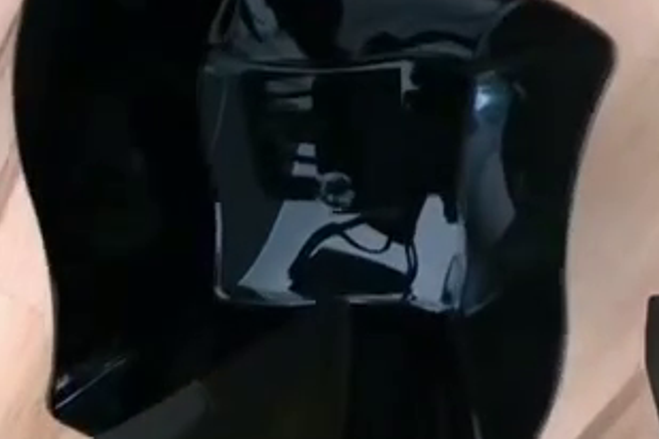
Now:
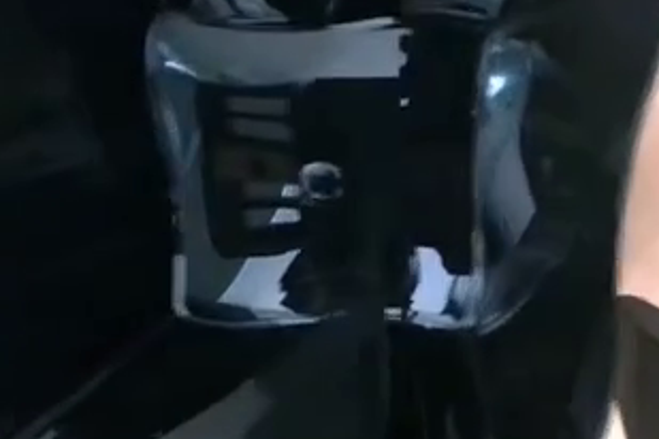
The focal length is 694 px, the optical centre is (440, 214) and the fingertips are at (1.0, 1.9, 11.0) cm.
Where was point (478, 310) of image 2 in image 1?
[464, 294]
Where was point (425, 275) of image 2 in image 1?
[422, 267]
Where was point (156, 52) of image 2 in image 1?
[206, 82]
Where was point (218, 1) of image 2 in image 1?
[255, 44]
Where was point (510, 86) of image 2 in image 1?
[494, 103]
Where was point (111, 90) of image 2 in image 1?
[174, 112]
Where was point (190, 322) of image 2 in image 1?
[221, 300]
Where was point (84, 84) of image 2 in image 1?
[154, 106]
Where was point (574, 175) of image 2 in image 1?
[542, 189]
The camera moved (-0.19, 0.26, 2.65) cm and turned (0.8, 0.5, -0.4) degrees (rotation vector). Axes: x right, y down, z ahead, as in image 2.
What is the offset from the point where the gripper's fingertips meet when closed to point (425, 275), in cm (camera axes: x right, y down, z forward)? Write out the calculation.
In image 1: (422, 267)
Lens distortion: small
Corrected for the turn = (422, 267) rotated by (-0.8, -0.5, 0.4) degrees = (416, 277)
Disparity in x = 416 - 425 = -9 px, too small to triangulate
Depth: about 11.3 cm
Right of the camera = (x - centre x) * depth / focal length = (425 - 440) * 11.3 / 694 = -0.2 cm
Down from the camera = (y - centre y) * depth / focal length = (275 - 214) * 11.3 / 694 = 1.0 cm
Offset = (right, down, depth) - fingertips = (-0.2, 1.0, 11.3) - (1.0, 1.9, 11.0) = (-1.2, -0.9, 0.3) cm
Between the fingers? maybe
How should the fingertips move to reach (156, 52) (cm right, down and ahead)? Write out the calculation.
In image 1: (206, 82)
Lens distortion: small
Corrected for the turn = (206, 82) rotated by (-0.8, -0.5, 0.4) degrees = (201, 90)
Disparity in x = 201 - 156 = 45 px
Pixels from centre = 201 - 440 = -239 px
Depth = (focal length * move right - pixels from centre * move ahead) / disparity = (694 * (-0.19) - (-239) * 2.65) / 45 = (-131.86 - (-633.35)) / 45 = 501.49 / 45 = 11.1 cm
Right of the camera = (x - centre x) * depth / focal length = (156 - 440) * 11.1 / 694 = -4.5 cm
Down from the camera = (y - centre y) * depth / focal length = (52 - 214) * 11.1 / 694 = -2.6 cm
Offset = (right, down, depth) - fingertips = (-4.5, -2.6, 11.1) - (1.0, 1.9, 11.0) = (-5.5, -4.5, 0.1) cm
Between the fingers? no
